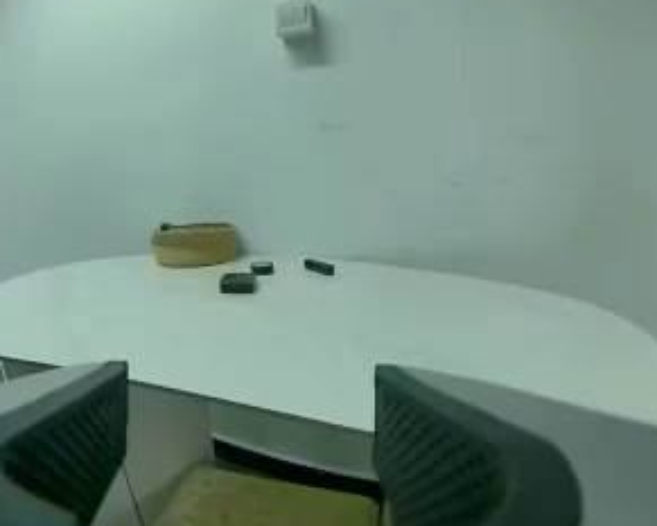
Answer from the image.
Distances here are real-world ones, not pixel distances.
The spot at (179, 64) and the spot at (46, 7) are 82 cm apart.
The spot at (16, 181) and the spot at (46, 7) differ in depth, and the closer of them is the spot at (46, 7).
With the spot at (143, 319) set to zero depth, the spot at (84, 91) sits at 36 cm.
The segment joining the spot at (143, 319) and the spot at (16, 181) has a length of 125 cm.
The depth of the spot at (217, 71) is 78 cm.
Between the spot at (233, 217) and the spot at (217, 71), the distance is 41 cm.
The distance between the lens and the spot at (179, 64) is 79 cm.
